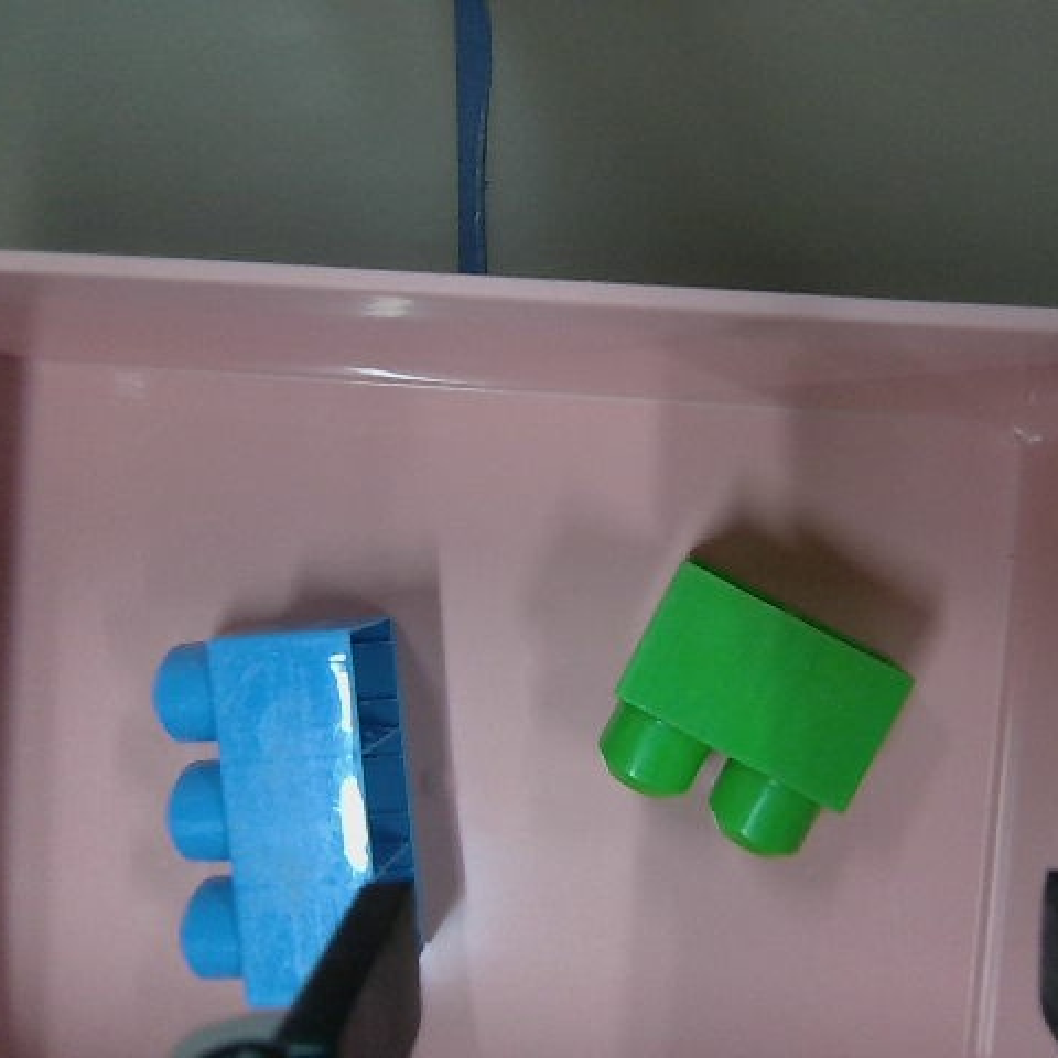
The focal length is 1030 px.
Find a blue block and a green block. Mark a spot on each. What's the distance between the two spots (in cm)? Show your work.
Blue block: pixel (298, 803), depth ≈ 25.2 cm
Green block: pixel (735, 677), depth ≈ 24.5 cm
Difference in the image plane ≈ 11.1 cm
Depth difference = 25.2 - 24.5 = 0.7 cm
Distance = √(difference in the image plane² + depth difference²) = √(11.1² + 0.7²) = 11.1 cm
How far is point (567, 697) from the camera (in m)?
0.282
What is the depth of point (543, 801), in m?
0.284
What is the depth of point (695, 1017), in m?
0.283
